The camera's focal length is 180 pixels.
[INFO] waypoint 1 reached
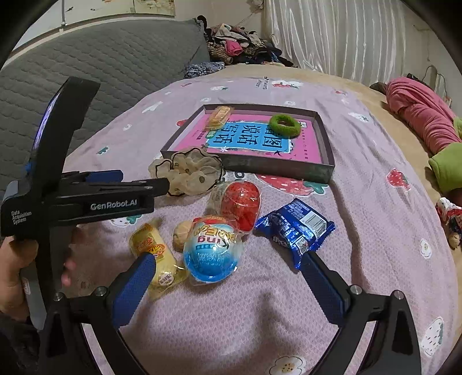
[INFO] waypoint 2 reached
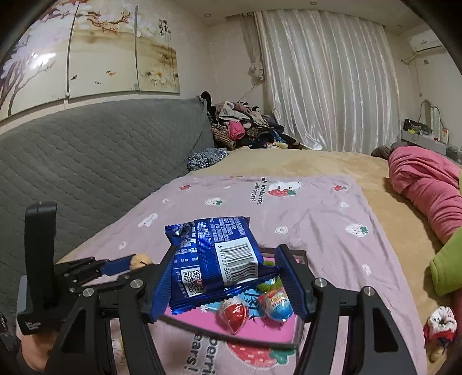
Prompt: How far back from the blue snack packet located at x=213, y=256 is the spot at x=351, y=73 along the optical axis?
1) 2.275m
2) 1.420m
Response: 2) 1.420m

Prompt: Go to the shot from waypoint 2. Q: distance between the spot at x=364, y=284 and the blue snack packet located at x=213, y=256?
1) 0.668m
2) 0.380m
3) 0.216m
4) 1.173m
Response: 2) 0.380m

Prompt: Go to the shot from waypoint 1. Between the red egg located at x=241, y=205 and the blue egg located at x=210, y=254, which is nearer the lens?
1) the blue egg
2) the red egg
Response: 1) the blue egg

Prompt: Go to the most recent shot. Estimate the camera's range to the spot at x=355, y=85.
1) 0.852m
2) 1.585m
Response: 2) 1.585m

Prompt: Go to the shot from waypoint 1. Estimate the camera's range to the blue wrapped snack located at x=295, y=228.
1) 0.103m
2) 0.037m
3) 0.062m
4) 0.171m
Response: 4) 0.171m

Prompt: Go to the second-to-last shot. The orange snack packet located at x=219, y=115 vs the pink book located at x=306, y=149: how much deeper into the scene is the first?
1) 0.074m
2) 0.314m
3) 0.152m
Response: 1) 0.074m

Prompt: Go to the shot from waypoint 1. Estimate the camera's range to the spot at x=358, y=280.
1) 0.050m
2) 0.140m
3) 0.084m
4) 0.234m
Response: 2) 0.140m

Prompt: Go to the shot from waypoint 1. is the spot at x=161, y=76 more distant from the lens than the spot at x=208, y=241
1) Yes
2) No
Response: 1) Yes

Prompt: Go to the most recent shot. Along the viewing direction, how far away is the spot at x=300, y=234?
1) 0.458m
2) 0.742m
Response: 1) 0.458m

